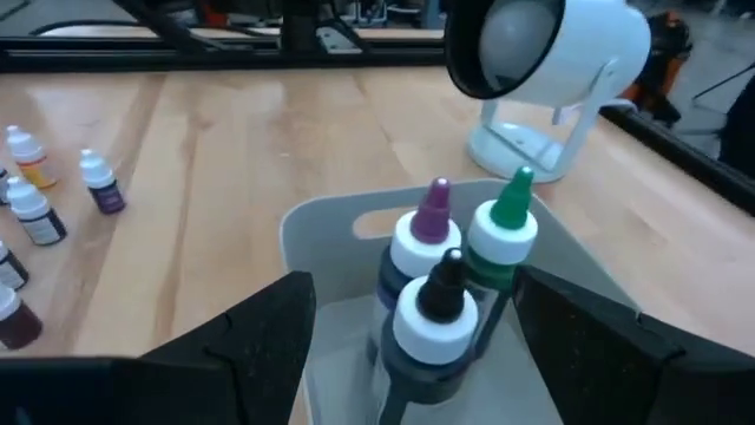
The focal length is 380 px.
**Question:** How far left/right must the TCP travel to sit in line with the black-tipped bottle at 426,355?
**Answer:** Right: 5 millimetres

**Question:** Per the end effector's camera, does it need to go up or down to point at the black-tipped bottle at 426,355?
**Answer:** Down

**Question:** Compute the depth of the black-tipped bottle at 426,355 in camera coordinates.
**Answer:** 125 millimetres

